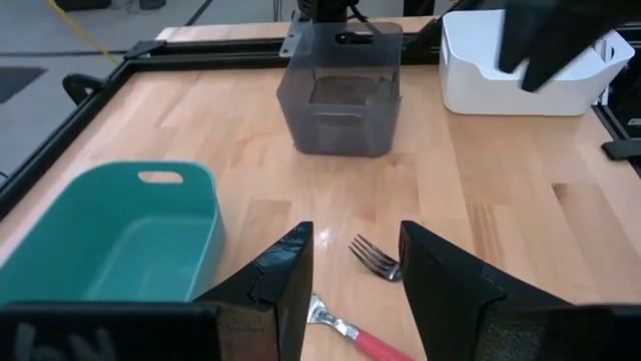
Operator question: how far should I jog the arm left/right and up/down to center on the white rectangular plastic bin at 482,90 (inches)? Positive means right and down.
7.3, -1.1
What is the depth gap between the gripper fingertips and the white rectangular plastic bin at 482,90, along the approach direction only (inches)?
12.6
Say whether the translucent grey plastic bin at 339,96 is less than 8 inches from the pincer tips. Write 1 for yes and 0 for no.
0
